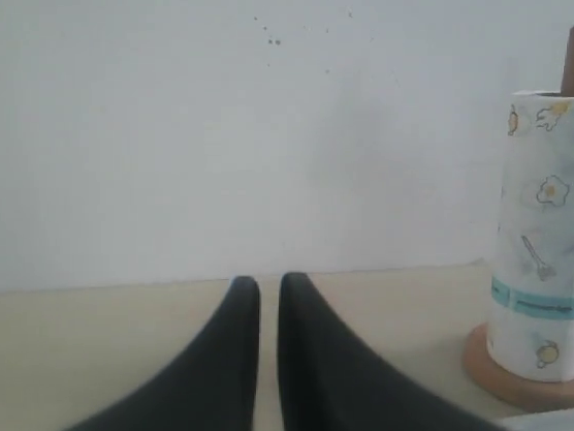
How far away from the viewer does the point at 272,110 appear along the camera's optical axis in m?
0.637

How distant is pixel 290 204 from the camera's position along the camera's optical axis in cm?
68.4

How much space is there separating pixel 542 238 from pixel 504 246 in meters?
0.036

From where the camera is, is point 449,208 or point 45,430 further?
point 449,208

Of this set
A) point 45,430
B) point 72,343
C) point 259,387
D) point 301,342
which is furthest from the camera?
point 72,343

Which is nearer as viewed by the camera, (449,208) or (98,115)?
(98,115)

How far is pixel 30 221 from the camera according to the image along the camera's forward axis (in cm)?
65.3

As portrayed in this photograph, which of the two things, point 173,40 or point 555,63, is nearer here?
point 173,40

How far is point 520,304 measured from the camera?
0.457 m

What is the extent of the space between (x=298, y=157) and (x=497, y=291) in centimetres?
29.3

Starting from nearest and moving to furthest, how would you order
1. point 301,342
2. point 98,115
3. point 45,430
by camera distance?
point 301,342 → point 45,430 → point 98,115

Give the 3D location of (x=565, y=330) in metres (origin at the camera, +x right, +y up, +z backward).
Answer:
(0.237, -0.097, -0.451)

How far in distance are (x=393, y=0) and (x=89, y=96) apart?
0.384m

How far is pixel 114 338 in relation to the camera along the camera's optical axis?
0.580 meters

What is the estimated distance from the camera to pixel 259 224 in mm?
689

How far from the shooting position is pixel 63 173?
63.6 cm

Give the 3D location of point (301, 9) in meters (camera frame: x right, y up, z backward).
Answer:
(0.018, 0.245, -0.601)

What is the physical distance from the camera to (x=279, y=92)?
63.1 cm

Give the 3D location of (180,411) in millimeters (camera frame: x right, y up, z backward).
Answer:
(-13, -24, -62)

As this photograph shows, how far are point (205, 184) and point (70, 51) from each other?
0.225 metres

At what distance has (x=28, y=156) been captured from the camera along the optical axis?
0.624 meters

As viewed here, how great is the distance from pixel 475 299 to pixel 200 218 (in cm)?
36.6

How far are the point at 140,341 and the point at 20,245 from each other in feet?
0.760
